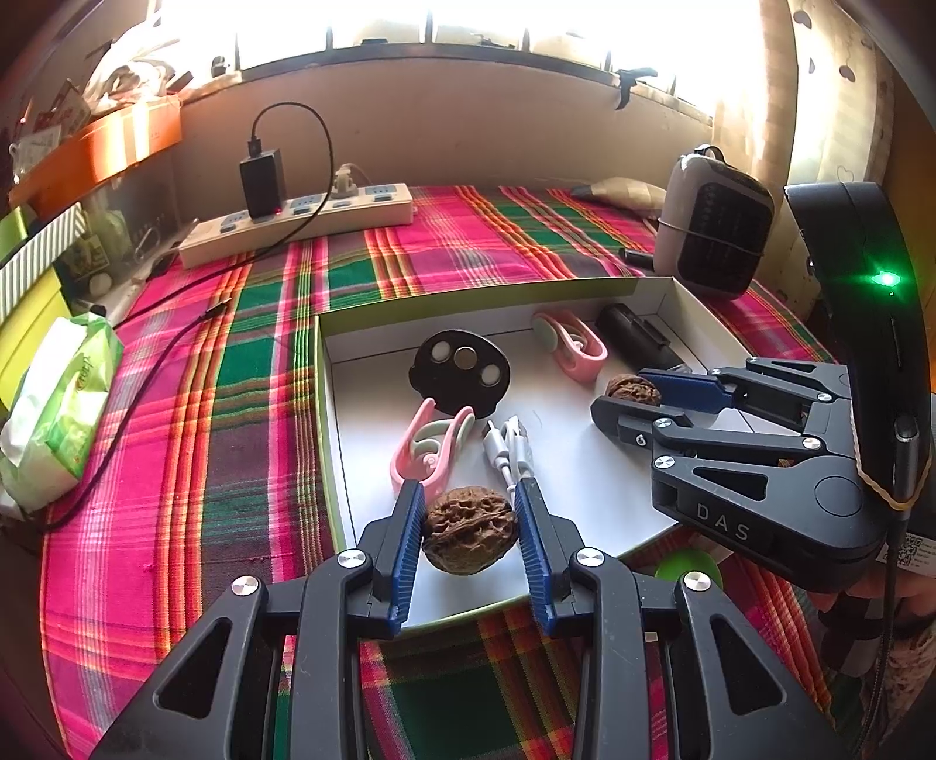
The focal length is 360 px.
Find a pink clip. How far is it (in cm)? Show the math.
Position in the image: (427, 460)
Edges: (403, 437), (454, 459)
Apparent size = √((454 − 403)² + (459 − 437)²) = 56 px
Physical size ≈ 2.3 cm
Distance = focal length × physical size / apparent size = 360 × 2.3 / 56 = 14.8 cm
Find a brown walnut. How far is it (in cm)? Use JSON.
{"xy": [469, 526], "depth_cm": 10.2}
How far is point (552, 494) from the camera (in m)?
0.149
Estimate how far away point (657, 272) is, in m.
0.288
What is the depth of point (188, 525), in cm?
12.2
